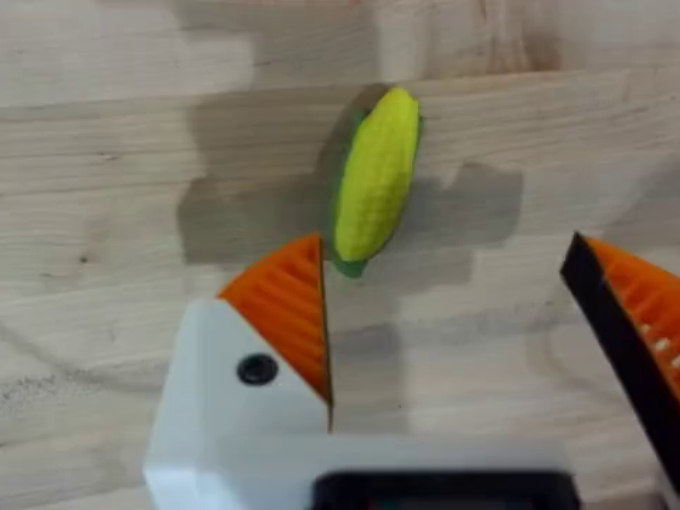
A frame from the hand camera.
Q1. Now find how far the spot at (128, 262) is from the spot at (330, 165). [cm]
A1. 8.3 cm.

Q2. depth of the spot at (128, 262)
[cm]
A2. 18.7 cm.

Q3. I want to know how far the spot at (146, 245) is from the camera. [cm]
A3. 18.6 cm.

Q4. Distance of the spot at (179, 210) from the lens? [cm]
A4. 18.3 cm.

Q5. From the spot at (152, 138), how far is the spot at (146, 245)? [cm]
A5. 3.9 cm.

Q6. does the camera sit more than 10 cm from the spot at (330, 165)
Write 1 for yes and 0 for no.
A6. 1

